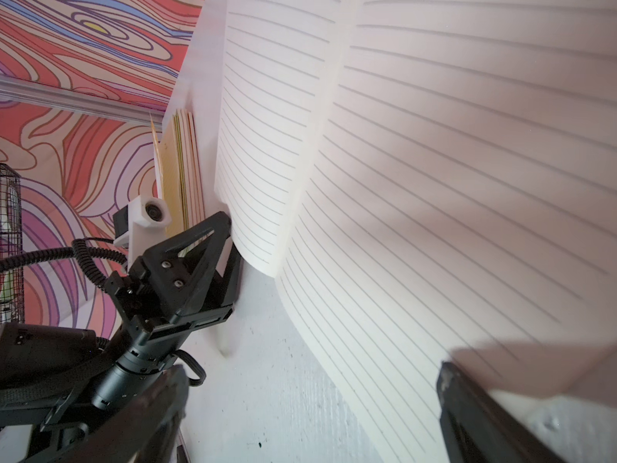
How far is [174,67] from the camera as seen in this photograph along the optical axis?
0.55 meters

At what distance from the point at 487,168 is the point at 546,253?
29 millimetres

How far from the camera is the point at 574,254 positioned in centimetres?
6.9

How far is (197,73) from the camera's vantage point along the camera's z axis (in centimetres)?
41.6

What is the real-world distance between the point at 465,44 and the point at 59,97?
34.59 inches

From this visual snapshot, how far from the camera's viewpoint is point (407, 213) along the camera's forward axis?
4.21 inches

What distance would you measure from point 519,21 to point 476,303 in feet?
0.27

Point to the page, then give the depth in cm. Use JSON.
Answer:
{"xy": [477, 160], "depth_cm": 8.5}

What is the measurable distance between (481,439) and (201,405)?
17.79 inches

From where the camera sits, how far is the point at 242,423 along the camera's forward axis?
272 mm

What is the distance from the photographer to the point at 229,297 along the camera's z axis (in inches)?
10.39

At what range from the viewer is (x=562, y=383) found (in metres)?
0.07

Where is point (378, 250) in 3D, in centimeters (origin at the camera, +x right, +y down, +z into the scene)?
(3.3, 0.8, 12.0)

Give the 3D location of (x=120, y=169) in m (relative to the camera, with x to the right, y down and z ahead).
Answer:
(-0.505, -0.156, 0.714)

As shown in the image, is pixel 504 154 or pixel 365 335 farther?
pixel 365 335

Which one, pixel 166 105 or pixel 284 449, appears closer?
pixel 284 449

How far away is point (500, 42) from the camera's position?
0.08m

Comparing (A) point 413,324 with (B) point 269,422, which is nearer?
(A) point 413,324
